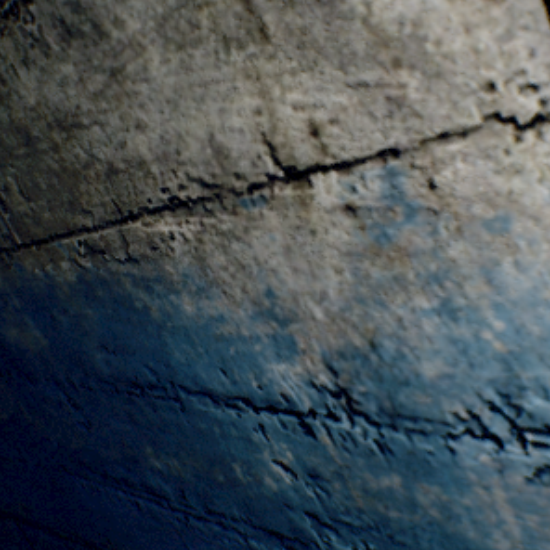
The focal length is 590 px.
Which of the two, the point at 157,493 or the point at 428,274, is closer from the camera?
the point at 428,274

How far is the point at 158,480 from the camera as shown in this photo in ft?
4.39

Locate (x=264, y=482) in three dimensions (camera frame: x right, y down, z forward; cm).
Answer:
(-2, 34, 106)

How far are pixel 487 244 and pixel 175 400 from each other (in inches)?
27.6

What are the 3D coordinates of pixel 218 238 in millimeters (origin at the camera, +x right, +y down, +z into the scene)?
(-76, -52, 786)

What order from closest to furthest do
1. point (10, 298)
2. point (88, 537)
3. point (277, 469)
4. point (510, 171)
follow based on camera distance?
point (510, 171)
point (277, 469)
point (10, 298)
point (88, 537)

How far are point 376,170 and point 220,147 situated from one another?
20 cm

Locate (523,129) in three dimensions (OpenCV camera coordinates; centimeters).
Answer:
(21, -12, 49)

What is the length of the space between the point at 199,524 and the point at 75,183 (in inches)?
31.3

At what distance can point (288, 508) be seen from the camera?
1057mm

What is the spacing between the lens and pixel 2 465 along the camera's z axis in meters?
2.03

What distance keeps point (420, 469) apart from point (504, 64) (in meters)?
0.52

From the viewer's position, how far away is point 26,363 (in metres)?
1.47

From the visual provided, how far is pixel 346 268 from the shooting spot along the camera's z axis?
26.8 inches

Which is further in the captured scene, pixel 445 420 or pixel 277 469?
pixel 277 469

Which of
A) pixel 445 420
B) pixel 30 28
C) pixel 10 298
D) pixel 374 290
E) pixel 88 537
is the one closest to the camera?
pixel 374 290

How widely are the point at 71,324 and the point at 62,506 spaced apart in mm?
944

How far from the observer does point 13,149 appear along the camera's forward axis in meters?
0.98

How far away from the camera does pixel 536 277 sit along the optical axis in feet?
1.83

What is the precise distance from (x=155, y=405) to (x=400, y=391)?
58cm

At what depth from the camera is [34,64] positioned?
82 cm

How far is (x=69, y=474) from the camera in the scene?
171 centimetres

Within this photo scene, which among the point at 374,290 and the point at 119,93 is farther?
the point at 119,93
